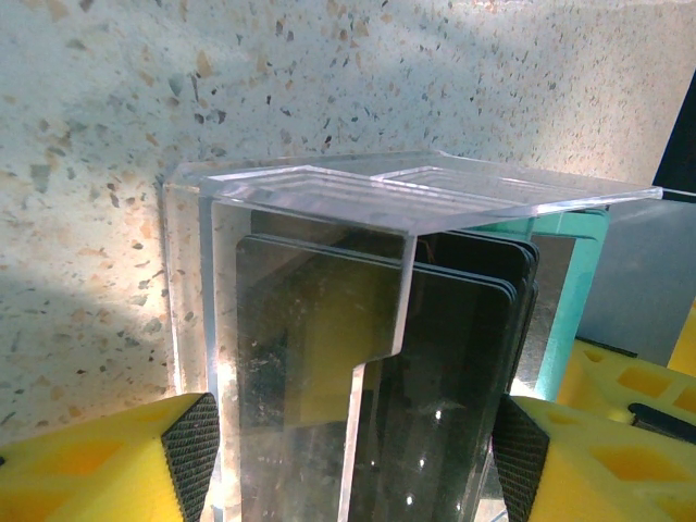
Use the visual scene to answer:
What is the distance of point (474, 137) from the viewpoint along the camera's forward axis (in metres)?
0.161

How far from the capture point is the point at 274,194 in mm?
78

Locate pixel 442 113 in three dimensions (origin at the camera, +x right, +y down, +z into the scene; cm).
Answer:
(3.1, -4.9, 14.1)

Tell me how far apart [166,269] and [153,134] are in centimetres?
2.7

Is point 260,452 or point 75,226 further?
point 260,452

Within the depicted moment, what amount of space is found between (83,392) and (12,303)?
0.023m

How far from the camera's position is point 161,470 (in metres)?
0.069

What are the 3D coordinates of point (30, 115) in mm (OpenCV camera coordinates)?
(-48, -22, 63)

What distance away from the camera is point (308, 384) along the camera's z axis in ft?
0.269

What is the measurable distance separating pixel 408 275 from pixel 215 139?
48 millimetres

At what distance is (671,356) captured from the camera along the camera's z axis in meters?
0.142

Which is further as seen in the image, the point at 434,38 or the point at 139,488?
the point at 434,38

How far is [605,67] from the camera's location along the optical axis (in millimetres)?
248

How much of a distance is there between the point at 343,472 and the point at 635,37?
1.068 feet

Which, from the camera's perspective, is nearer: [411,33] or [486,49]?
[411,33]

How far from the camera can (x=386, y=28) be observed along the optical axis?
0.111m

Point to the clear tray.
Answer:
(294, 218)

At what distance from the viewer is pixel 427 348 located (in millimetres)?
74
